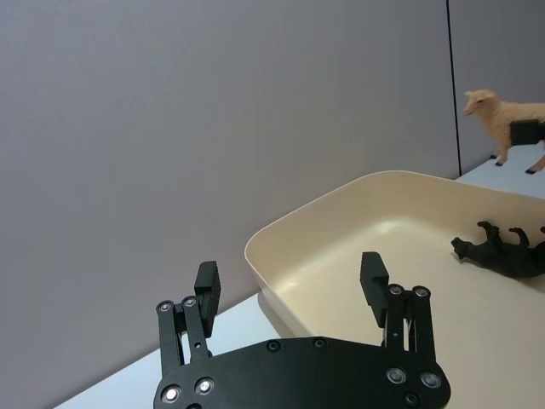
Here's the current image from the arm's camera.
Can you tell how far the box at [340, 192] is from the camera in metres?
0.447 m.

Give me the depth of the spot at pixel [67, 311]. Measure in metres.
0.324 m.

The spot at pixel [375, 225] or the spot at pixel [79, 159], which one's closer?
The spot at pixel [79, 159].

distance from camera to the spot at pixel [341, 268] in metres?
0.414 m.

Checking: how far is the box at [340, 192] from the spot at pixel [13, 233] in metres?
0.354 m.

Report the depth value at the spot at pixel [13, 233]. Measure in metres.
0.289 m.

How far is it from the spot at pixel [516, 185] over to the spot at pixel [341, 268] in metres?
0.335 m.

Let me know whether the spot at pixel [516, 185] is farther from the camera than 0.2 m. Reply YES or NO.
YES.

